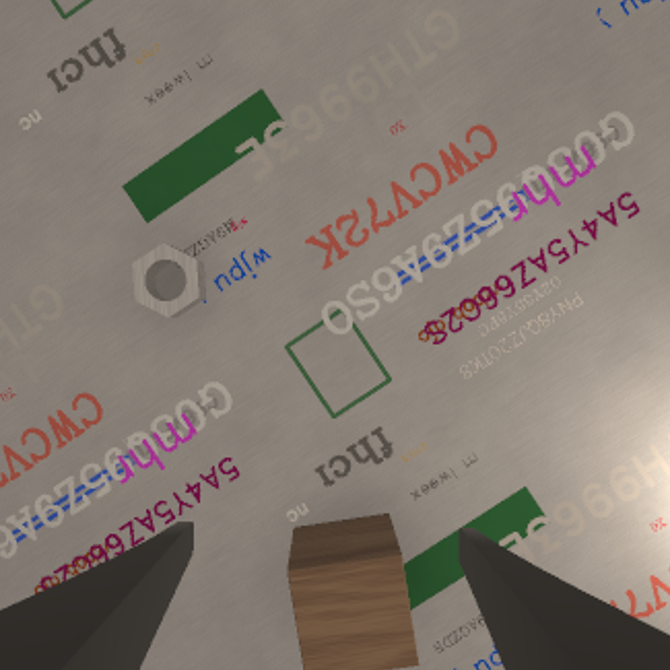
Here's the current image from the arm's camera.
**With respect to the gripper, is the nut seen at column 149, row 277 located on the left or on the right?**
left

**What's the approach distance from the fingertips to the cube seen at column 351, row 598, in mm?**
165 mm

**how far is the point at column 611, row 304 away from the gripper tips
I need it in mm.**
293 mm

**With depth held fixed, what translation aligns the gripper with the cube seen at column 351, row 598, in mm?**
right: 13 mm, down: 100 mm

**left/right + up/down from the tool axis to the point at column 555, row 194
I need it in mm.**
right: 140 mm, up: 124 mm

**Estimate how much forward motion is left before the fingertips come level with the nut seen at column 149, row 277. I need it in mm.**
213 mm

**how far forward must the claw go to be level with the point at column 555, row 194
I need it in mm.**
227 mm

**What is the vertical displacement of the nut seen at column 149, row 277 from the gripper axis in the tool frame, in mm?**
up: 73 mm

